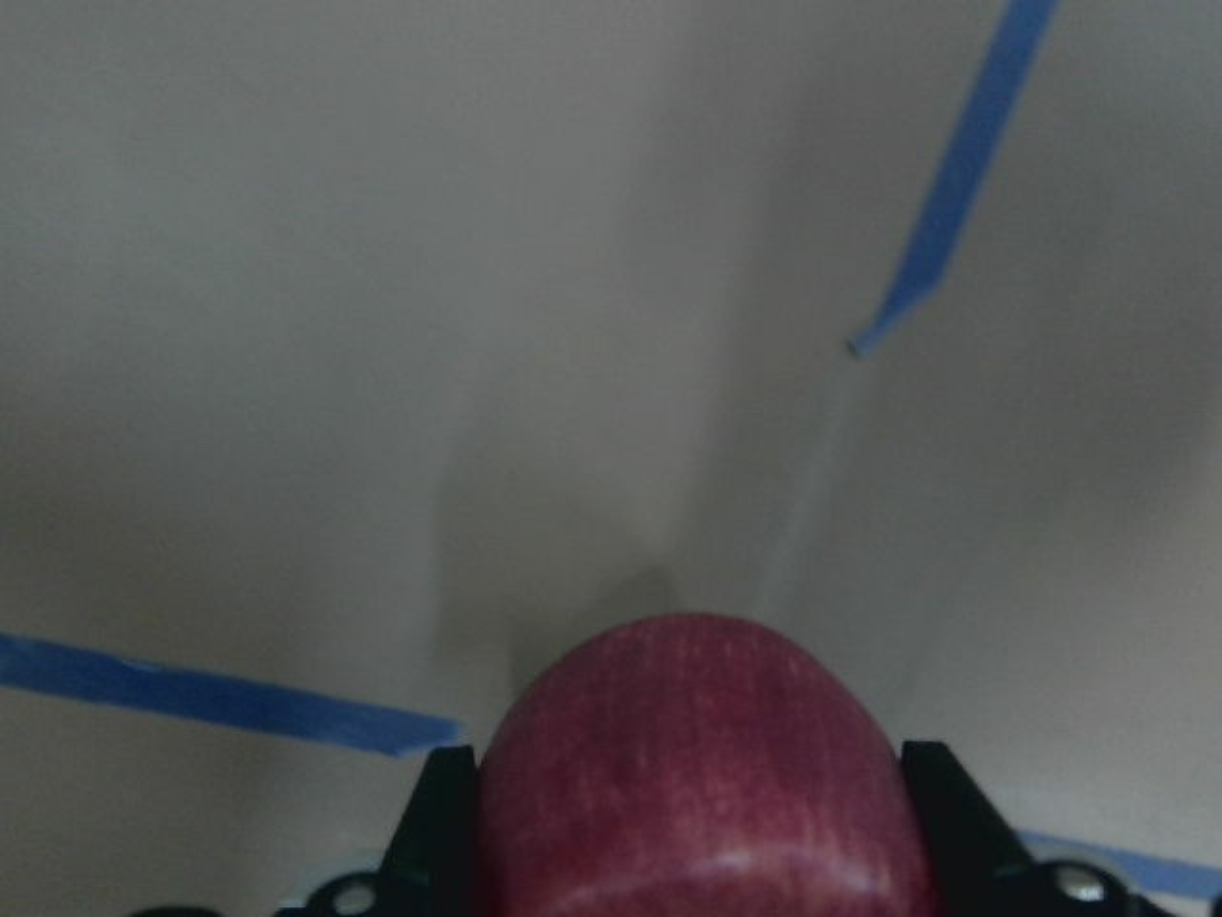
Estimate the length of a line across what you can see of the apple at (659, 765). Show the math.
Actual size ≈ 6.3 cm
Edges: (482, 765), (896, 765)
Apparent size = 896 - 482 = 414 px
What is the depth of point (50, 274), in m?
0.144
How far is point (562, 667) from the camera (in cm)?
14.5
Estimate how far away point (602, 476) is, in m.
0.173
